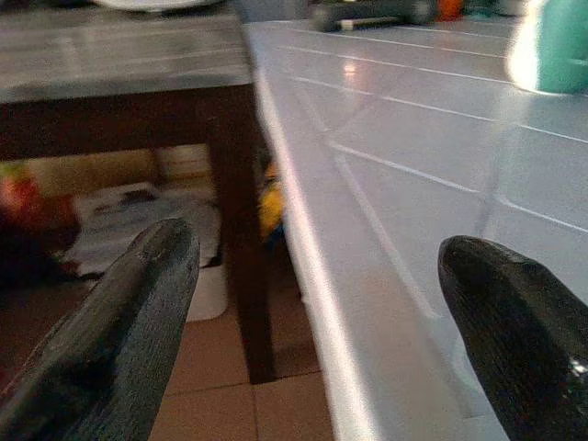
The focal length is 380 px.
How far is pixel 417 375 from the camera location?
11.2 cm

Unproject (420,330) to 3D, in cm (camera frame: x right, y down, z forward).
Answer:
(4.2, 3.8, 12.5)

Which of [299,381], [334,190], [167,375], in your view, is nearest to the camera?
[167,375]

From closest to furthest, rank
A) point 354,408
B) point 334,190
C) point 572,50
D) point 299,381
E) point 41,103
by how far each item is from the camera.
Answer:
point 354,408, point 334,190, point 572,50, point 41,103, point 299,381

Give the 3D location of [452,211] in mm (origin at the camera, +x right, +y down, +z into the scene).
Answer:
(76, -3, 179)

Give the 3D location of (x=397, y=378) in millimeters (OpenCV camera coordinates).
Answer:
(31, 48, 111)

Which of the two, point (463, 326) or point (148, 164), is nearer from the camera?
point (463, 326)

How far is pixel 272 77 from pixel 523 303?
35.1 centimetres

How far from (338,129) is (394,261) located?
0.449 ft

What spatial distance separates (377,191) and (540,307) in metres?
0.131

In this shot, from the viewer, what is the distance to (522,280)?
7.4cm

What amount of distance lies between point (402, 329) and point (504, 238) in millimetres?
73

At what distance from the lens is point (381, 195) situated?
19.2 cm

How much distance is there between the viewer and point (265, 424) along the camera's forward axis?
31.73 inches

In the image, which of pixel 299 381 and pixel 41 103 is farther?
pixel 299 381

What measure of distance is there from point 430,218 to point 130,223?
88.6 centimetres

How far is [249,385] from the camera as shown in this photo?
0.875m

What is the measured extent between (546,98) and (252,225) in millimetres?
388

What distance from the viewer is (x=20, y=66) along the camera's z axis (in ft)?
1.381

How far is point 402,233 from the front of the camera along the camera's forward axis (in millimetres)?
167

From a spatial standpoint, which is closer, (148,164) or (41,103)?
(41,103)

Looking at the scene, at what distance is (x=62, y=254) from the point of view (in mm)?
1085

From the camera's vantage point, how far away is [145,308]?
0.067 m
